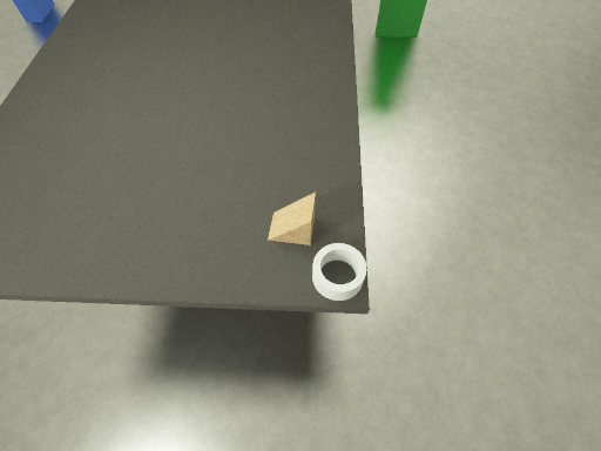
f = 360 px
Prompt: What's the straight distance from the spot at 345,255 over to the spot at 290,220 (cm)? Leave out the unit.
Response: 13.7

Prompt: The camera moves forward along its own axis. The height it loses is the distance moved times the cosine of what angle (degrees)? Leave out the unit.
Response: 32

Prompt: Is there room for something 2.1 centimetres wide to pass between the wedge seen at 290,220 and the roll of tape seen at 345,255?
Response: yes

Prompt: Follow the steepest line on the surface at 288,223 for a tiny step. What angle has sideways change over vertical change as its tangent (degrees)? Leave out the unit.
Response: 45

